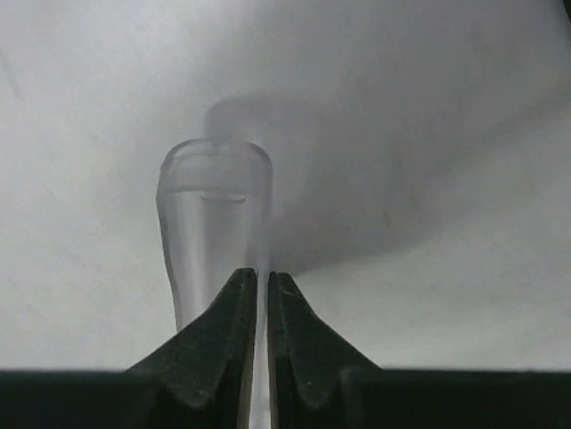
Does the spot at pixel (306, 195) fall at a range of less than 9.5 inches from the camera?
[A] Yes [B] No
[A] Yes
Does the spot at pixel (146, 271) fall at a range of less than 10 inches from the camera?
[A] No [B] Yes
[B] Yes
Does the spot at pixel (449, 180) fall at a range of less than 10 inches from the camera?
[A] Yes [B] No
[A] Yes
Does the spot at pixel (49, 75) fall at a range of less than 9.5 inches from the camera?
[A] Yes [B] No
[A] Yes
